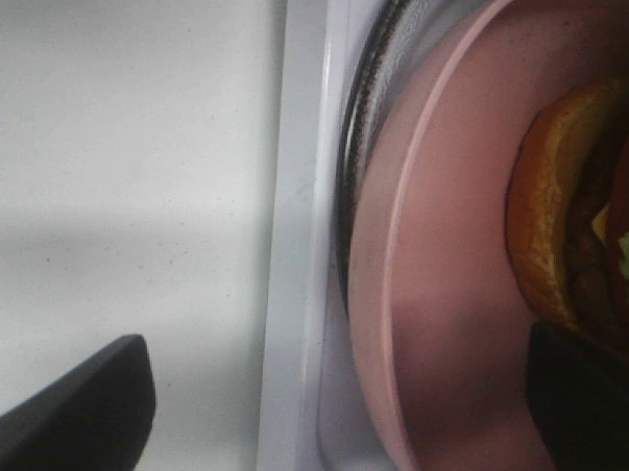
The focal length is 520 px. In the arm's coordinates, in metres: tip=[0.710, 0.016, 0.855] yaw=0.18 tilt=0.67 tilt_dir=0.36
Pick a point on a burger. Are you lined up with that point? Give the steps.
Burger: pixel (595, 217)
Spot straight below the gripper: (179, 266)
Offset right in the picture ≈ 0.107 m
Offset up in the picture ≈ 0.021 m
Picture right, in the arm's axes = (cos(yaw), sin(yaw)) = (cos(0.18), sin(0.18)) = (0.984, 0.179)
Picture up, in the arm's axes = (-sin(yaw), cos(yaw)) = (-0.179, 0.984)
Move = offset right × picture right + offset up × picture up = 0.107 × (0.984, 0.179) + 0.021 × (-0.179, 0.984) = (0.102, 0.040) m
Goal = tip + move = (0.710, 0.016) + (0.102, 0.040) = (0.812, 0.056) m
Distance to move = √(0.102² + 0.040²) = 0.110 m
Lined up (within 0.02 m)? 0.110 ≥ 0.02, so no
